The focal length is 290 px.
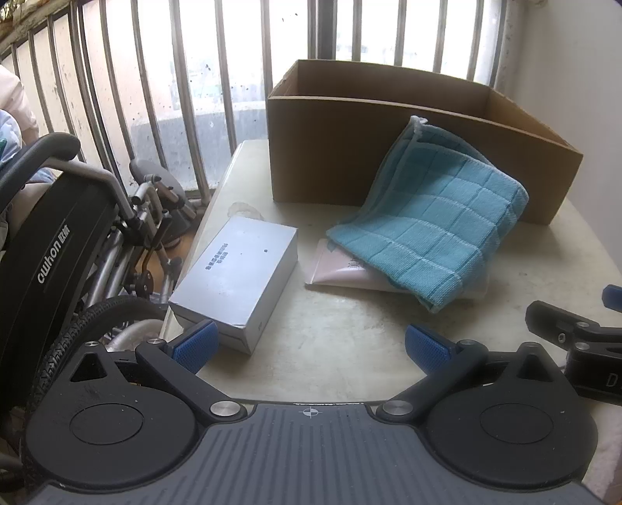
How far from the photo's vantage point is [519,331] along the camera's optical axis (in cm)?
20.7

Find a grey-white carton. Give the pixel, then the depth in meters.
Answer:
(237, 280), 0.184 meters

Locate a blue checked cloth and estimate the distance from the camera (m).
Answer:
(435, 229), 0.209 m

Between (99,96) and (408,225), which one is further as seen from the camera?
(99,96)

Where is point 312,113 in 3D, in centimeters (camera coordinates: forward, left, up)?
(22.7, 0.3, 12.2)

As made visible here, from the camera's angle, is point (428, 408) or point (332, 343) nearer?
point (428, 408)

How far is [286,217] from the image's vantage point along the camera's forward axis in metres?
0.285

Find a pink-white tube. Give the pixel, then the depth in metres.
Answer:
(342, 272), 0.220 metres

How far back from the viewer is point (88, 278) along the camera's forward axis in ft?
1.070

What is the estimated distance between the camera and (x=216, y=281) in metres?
0.181

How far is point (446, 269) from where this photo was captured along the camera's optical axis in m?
0.188

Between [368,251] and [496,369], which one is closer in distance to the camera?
[496,369]

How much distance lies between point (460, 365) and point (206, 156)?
0.937m

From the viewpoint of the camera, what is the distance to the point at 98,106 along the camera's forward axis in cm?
67.1

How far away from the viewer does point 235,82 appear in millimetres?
680

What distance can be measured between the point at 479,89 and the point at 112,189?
63.3 centimetres

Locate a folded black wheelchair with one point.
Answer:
(58,241)

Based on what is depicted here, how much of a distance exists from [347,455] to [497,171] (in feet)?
0.789

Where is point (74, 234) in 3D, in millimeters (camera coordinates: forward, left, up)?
(294, 331, 30)

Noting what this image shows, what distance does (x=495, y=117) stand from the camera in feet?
1.271

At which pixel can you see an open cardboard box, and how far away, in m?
(330, 149), 0.253 m

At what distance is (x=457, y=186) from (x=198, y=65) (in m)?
0.768
